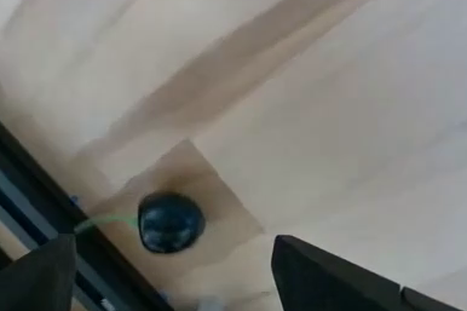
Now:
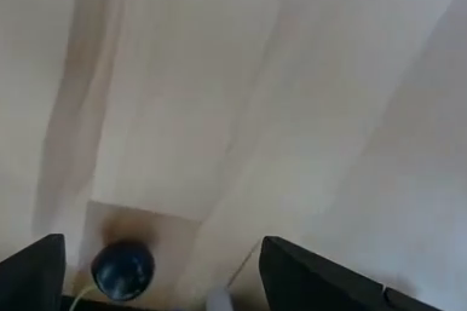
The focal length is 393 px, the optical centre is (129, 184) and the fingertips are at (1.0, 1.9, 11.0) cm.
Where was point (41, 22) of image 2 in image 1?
out of view
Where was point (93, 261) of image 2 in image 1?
[146, 197]
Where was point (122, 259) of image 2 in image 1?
[175, 213]
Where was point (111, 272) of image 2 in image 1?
[158, 218]
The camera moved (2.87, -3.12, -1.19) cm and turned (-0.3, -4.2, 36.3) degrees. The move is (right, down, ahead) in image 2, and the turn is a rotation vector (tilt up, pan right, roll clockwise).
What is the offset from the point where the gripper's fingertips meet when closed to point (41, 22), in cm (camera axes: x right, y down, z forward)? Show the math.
Same point in image 1: out of view, so can't triangulate
Depth by eye ≈ 10.6 cm
Right of the camera = (x − centre x) × depth / focal length = (41 − 129) × 10.6 / 393 = -2.4 cm
Down from the camera = (y − centre y) × depth / focal length = (22 − 184) × 10.6 / 393 = -4.4 cm
From the fingertips = (right, down, depth) − fingertips = (-2.4, -4.4, 10.6) − (1.0, 1.9, 11.0) = (-3.4, -6.3, -0.4) cm
Is that point where the fingertips would close? no
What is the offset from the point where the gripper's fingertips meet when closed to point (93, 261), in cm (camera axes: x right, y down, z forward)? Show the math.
Same point in image 1: (146, 197)
Lens distortion: small
With the camera's turn undone = (146, 197) rotated by (0.3, 4.2, -36.3) degrees = (177, 174)
Parallax in y = 174 − 261 = -87 px
Pixels from centre = 174 − 184 = -10 px
Depth = (focal length × move down − pixels from centre × move ahead) / parallax = (393 × (-3.12) − (-10) × (-1.19)) / (-87) = (-1226.16 − 11.9) / (-87) = -1238.06 / (-87) = 14.2 cm
Right of the camera = (x − centre x) × depth / focal length = (93 − 129) × 14.2 / 393 = -1.3 cm
Down from the camera = (y − centre y) × depth / focal length = (261 − 184) × 14.2 / 393 = 2.8 cm
From the fingertips = (right, down, depth) − fingertips = (-1.3, 2.8, 14.2) − (1.0, 1.9, 11.0) = (-2.3, 0.9, 3.2) cm
Is that point where the fingertips would close? no
